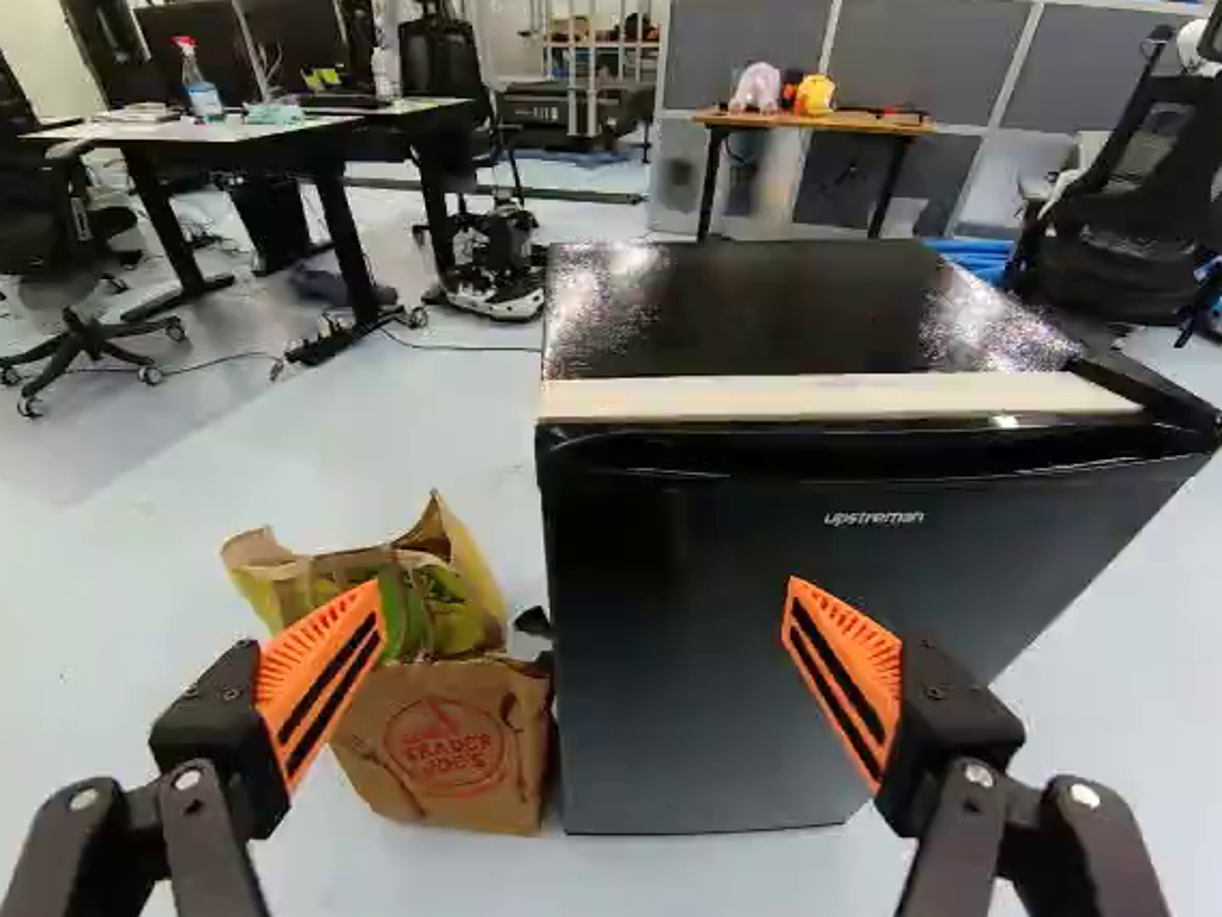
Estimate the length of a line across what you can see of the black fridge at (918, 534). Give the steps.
Physical size ≈ 43.7 cm
Edges: (545, 539), (1136, 532)
Size in the image = sqrt((1136 - 545)^2 + (539 - 532)^2) = 591 px
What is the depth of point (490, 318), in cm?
232.5
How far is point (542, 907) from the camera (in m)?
0.747
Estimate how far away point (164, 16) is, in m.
1.523
